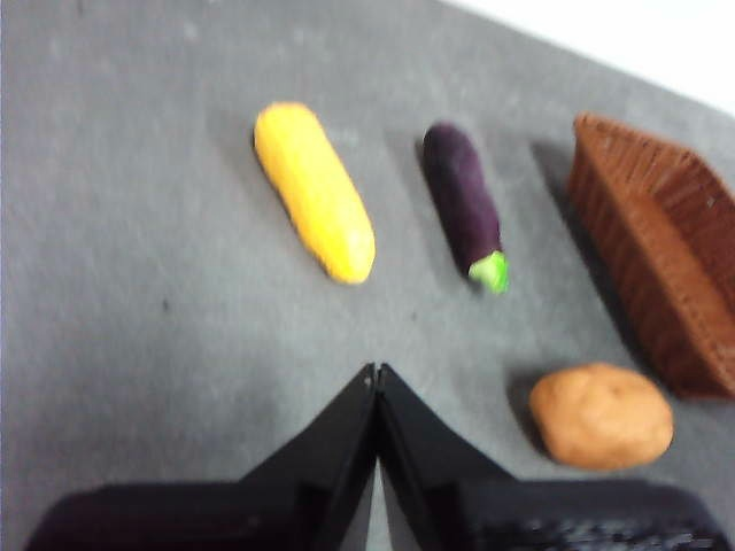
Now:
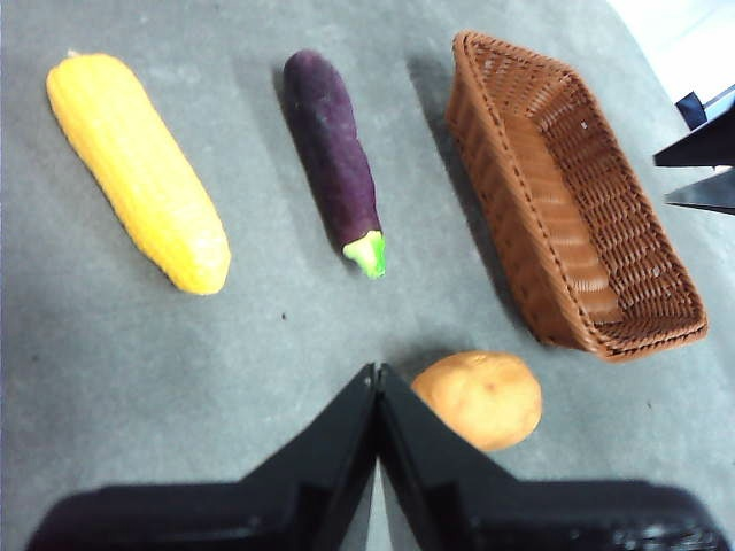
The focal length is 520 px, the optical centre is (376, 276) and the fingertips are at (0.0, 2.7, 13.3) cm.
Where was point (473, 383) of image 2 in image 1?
[597, 384]
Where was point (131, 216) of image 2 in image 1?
[304, 215]
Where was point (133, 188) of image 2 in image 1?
[309, 194]
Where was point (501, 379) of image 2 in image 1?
[627, 386]
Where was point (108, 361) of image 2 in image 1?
[274, 319]
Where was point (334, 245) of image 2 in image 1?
[460, 269]
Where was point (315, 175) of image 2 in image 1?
[446, 213]
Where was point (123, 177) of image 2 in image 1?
[302, 185]
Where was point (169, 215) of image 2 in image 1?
[334, 213]
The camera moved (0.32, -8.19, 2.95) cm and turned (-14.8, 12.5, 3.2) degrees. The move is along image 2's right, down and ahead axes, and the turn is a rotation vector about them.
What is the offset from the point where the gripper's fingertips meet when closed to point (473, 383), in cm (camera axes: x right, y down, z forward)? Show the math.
In image 1: (597, 384)
Lens distortion: small
Corrected for the turn = (597, 384) rotated by (14.8, -12.5, -3.2) degrees = (471, 237)
Shift in y = 237 − 383 = -146 px
Pixels from centre = 237 − 276 = -39 px
Depth = (focal length × move down − pixels from centre × move ahead) / shift = (520 × (-8.19) − (-39) × 2.95) / (-146) = (-4258.8 − (-115.05)) / (-146) = -4143.75 / (-146) = 28.4 cm
Right of the camera = (x − centre x) × depth / focal length = (473 − 376) × 28.4 / 520 = 5.3 cm
Down from the camera = (y − centre y) × depth / focal length = (383 − 276) × 28.4 / 520 = 5.8 cm
From the fingertips = (right, down, depth) − fingertips = (5.3, 5.8, 28.4) − (0.0, 2.7, 13.3) = (5.3, 3.1, 15.1) cm
Between the fingers? no
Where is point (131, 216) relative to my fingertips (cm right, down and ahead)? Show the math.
In image 1: (304, 215)
Lens distortion: small
Corrected for the turn = (304, 215) rotated by (14.8, -12.5, -3.2) degrees = (165, 71)
Shift in y = 71 − 216 = -145 px
Pixels from centre = 71 − 276 = -205 px
Depth = (focal length × move down − pixels from centre × move ahead) / shift = (520 × (-8.19) − (-205) × 2.95) / (-145) = (-4258.8 − (-604.75)) / (-145) = -3654.05 / (-145) = 25.2 cm
Right of the camera = (x − centre x) × depth / focal length = (131 − 376) × 25.2 / 520 = -11.9 cm
Down from the camera = (y − centre y) × depth / focal length = (216 − 276) × 25.2 / 520 = -2.9 cm
From the fingertips = (right, down, depth) − fingertips = (-11.9, -2.9, 25.2) − (0.0, 2.7, 13.3) = (-11.9, -5.6, 11.9) cm
Between the fingers? no
